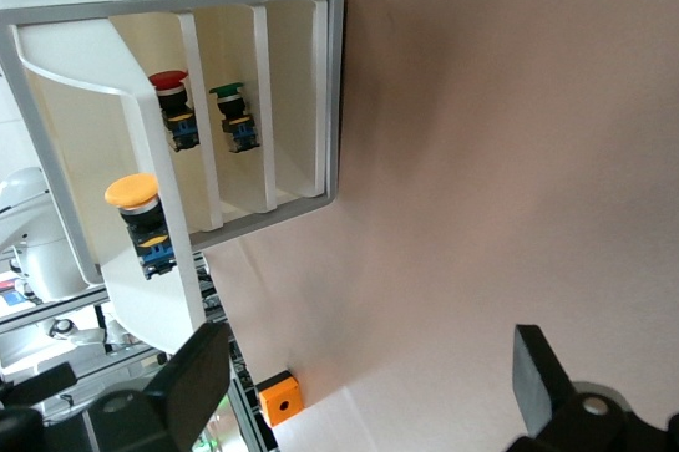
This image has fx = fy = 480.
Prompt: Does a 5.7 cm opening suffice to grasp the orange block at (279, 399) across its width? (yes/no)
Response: No.

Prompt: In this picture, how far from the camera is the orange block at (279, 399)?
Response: The depth is 1004 mm.

